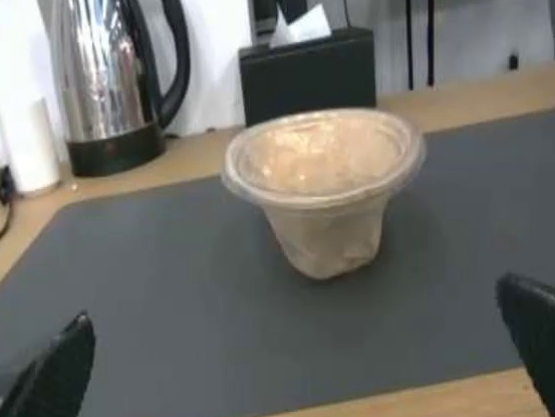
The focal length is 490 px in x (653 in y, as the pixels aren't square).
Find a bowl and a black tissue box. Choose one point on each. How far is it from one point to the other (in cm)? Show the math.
Bowl: pixel (323, 172), depth: about 44.4 cm
Black tissue box: pixel (317, 74), depth: about 72.0 cm
Gap across the image: about 15.1 cm
Depth gap = 72.0 - 44.4 = 27.6 cm
Total distance = sqrt(gap across the image^2 + depth gap^2) = sqrt(15.1^2 + 27.6^2) = 31.5 cm
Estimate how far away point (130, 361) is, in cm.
32.2
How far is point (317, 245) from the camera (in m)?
0.328
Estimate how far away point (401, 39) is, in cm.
290.0
